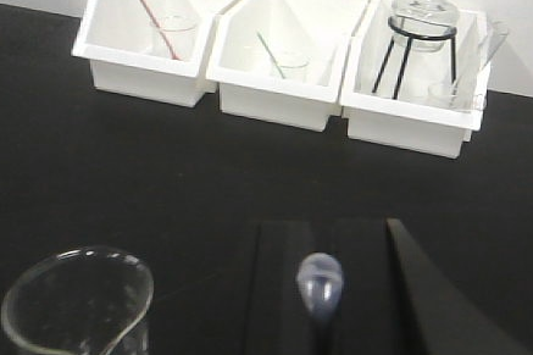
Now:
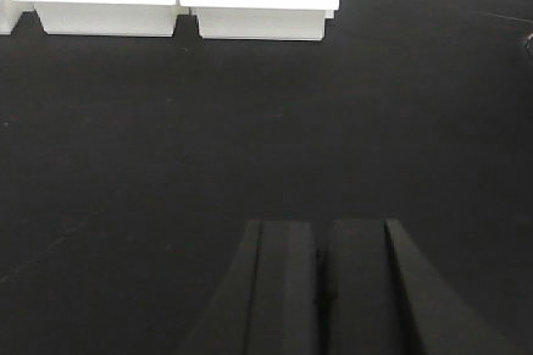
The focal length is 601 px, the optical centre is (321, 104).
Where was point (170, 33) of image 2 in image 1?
[321, 129]
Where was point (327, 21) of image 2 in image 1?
[464, 143]
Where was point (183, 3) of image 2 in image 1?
[342, 102]
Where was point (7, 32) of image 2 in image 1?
[191, 105]
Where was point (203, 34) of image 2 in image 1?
[349, 135]
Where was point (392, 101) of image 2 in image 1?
[520, 224]
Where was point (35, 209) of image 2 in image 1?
[195, 245]
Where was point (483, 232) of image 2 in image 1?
out of view
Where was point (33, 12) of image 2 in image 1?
[215, 93]
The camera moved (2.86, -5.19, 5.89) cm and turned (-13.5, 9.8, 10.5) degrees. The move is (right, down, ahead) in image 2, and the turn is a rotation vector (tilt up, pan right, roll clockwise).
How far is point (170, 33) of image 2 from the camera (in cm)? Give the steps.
Same point in image 1: (321, 129)
Lens distortion: small
Corrected for the turn = (321, 129) rotated by (13.5, -9.8, -10.5) degrees = (208, -5)
Disparity in x = 208 − 170 = 38 px
Pixels from centre = 208 − 321 = -113 px
Depth = (focal length × move right − pixels from centre × move ahead) ÷ disparity = (601 × 2.86 − (-113) × 5.89) ÷ 38 = (1718.86 − (-665.57)) ÷ 38 = 2384.43 ÷ 38 = 62.7 cm
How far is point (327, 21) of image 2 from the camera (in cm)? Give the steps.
Same point in image 1: (464, 143)
Lens distortion: small
Corrected for the turn = (464, 143) rotated by (13.5, -9.8, -10.5) degrees = (352, -16)
Disparity in y = -16 − 21 = -37 px
Pixels from centre = -16 − 104 = -120 px
Depth = (focal length × move down − pixels from centre × move ahead) ÷ disparity = (601 × (-5.19) − (-120) × 5.89) ÷ (-37) = (-3119.19 − (-706.8)) ÷ (-37) = -2412.39 ÷ (-37) = 65.2 cm
